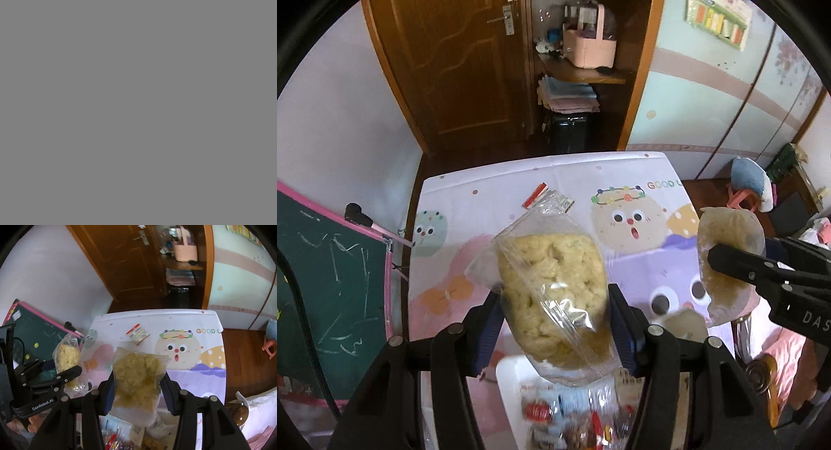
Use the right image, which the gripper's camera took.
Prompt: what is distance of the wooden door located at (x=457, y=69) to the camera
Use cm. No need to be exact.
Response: 85 centimetres.

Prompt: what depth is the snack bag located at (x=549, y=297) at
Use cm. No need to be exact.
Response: 9 centimetres.

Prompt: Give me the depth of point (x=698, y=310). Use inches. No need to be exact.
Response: 13 inches.

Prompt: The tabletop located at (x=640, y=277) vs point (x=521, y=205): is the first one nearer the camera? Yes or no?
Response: Yes.

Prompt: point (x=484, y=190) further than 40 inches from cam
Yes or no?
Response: No.

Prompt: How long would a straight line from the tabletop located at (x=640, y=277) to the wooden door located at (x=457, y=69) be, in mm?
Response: 1339 millimetres.

